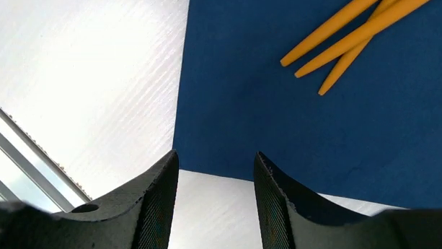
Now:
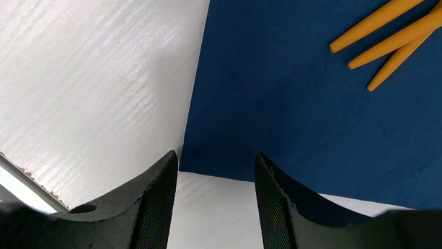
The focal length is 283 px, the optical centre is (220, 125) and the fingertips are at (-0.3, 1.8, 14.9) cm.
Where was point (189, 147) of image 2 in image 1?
[181, 145]
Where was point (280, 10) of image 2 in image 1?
[238, 37]
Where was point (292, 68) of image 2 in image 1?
[253, 81]
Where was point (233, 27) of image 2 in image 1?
[205, 52]
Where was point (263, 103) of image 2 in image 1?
[235, 109]
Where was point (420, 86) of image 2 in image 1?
[367, 89]
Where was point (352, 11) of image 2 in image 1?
[295, 33]
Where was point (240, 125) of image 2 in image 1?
[220, 127]
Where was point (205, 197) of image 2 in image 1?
[202, 194]
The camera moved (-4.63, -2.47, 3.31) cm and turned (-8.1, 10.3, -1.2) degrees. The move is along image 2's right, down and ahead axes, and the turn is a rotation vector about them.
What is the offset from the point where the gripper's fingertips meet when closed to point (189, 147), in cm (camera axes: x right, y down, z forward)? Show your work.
In image 1: (181, 145)
Lens distortion: small
Without the rotation = (181, 145) rotated by (8.1, -10.3, 1.2) degrees = (127, 103)
Shift in x = 127 - 189 = -62 px
Pixels from centre = 127 - 220 = -93 px
Depth = (focal length * move right - pixels from centre * move ahead) / shift = (283 * (-4.63) - (-93) * 3.31) / (-62) = (-1310.29 - (-307.83)) / (-62) = -1002.46 / (-62) = 16.2 cm
Right of the camera = (x - centre x) * depth / focal length = (189 - 220) * 16.2 / 283 = -1.8 cm
Down from the camera = (y - centre y) * depth / focal length = (147 - 125) * 16.2 / 283 = 1.3 cm
From the fingertips = (right, down, depth) - fingertips = (-1.8, 1.3, 16.2) - (-0.3, 1.8, 14.9) = (-1.5, -0.5, 1.3) cm
Between the fingers? maybe
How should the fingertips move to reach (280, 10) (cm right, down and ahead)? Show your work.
In image 1: (238, 37)
Lens distortion: small
Without the rotation = (238, 37) rotated by (8.1, -10.3, 1.2) degrees = (189, -10)
Shift in x = 189 - 280 = -91 px
Pixels from centre = 189 - 220 = -31 px
Depth = (focal length * move right - pixels from centre * move ahead) / shift = (283 * (-4.63) - (-31) * 3.31) / (-91) = (-1310.29 - (-102.61)) / (-91) = -1207.68 / (-91) = 13.3 cm
Right of the camera = (x - centre x) * depth / focal length = (280 - 220) * 13.3 / 283 = 2.8 cm
Down from the camera = (y - centre y) * depth / focal length = (10 - 125) * 13.3 / 283 = -5.4 cm
From the fingertips = (right, down, depth) - fingertips = (2.8, -5.4, 13.3) - (-0.3, 1.8, 14.9) = (3.1, -7.2, -1.6) cm
Between the fingers? no
